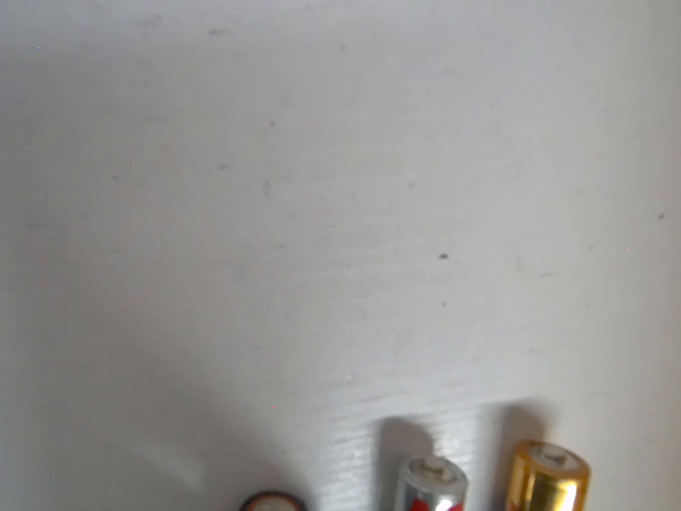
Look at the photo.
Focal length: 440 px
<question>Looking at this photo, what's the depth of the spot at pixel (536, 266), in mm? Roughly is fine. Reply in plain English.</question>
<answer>Roughly 95 millimetres from the viewpoint.</answer>
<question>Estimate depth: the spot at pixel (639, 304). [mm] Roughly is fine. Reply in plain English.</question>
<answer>I'd say 103 millimetres.</answer>
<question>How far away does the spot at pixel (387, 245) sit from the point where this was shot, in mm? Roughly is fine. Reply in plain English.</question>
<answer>The depth is 86 millimetres.</answer>
